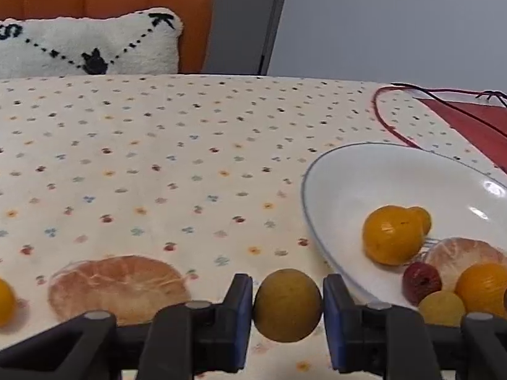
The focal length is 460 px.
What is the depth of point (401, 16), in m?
1.30
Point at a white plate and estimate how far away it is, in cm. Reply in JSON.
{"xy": [349, 180], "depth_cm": 33.7}
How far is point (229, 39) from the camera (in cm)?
194.1
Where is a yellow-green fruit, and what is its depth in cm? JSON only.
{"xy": [287, 311], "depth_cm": 13.1}
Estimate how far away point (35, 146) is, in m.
0.32
